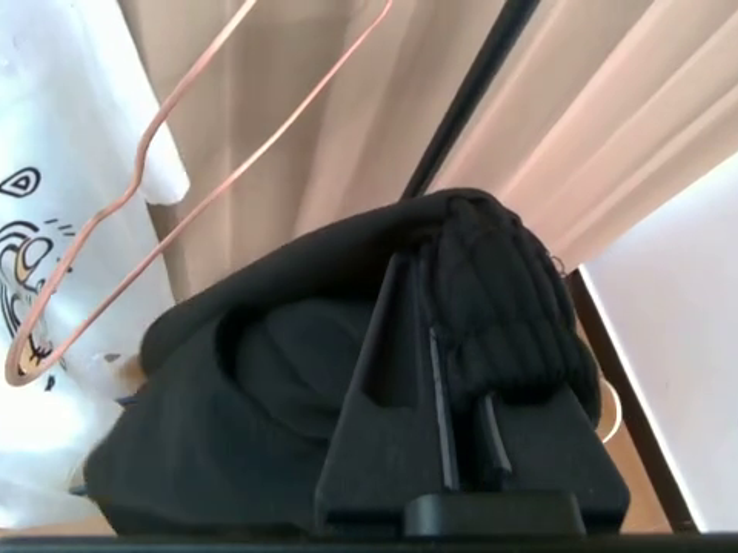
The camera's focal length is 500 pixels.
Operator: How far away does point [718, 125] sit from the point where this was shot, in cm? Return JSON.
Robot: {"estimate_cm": 99.4}
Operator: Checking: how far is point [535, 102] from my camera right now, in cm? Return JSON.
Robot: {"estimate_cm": 74.0}
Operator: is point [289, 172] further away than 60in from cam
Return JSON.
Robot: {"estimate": false}
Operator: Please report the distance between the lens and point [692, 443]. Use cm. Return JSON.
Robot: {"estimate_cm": 124.3}
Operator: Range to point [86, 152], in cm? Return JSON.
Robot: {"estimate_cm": 47.0}
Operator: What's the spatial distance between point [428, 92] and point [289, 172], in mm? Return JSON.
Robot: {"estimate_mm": 240}
